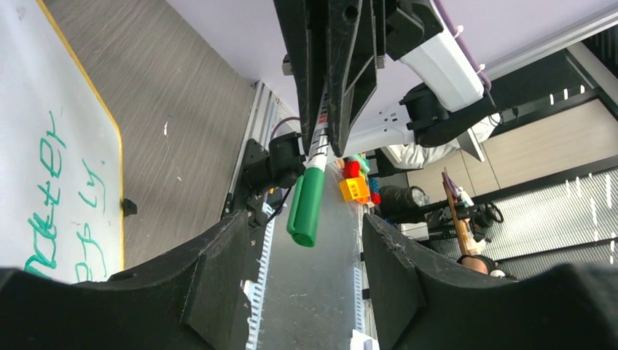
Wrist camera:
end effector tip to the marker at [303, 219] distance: 0.002 meters.
